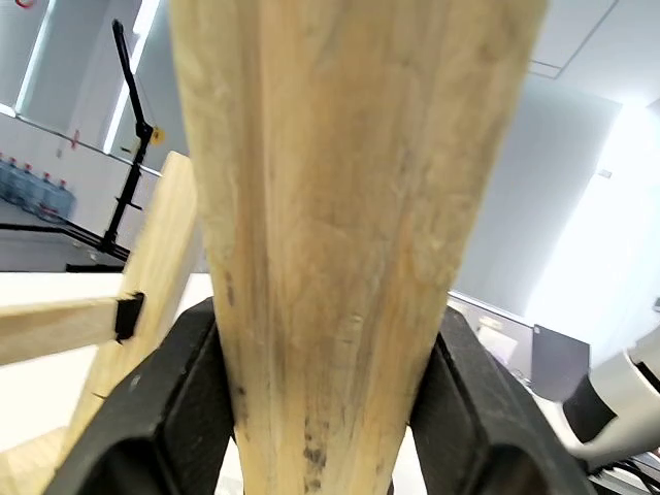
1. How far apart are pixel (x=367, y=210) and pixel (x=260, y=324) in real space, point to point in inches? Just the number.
1.2
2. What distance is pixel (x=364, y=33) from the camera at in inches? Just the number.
1.5
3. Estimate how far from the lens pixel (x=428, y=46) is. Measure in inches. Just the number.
1.5
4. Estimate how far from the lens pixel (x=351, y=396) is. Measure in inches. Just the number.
2.6
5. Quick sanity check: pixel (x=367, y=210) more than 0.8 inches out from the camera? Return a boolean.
true
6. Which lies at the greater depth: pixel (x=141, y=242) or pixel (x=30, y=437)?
pixel (x=30, y=437)
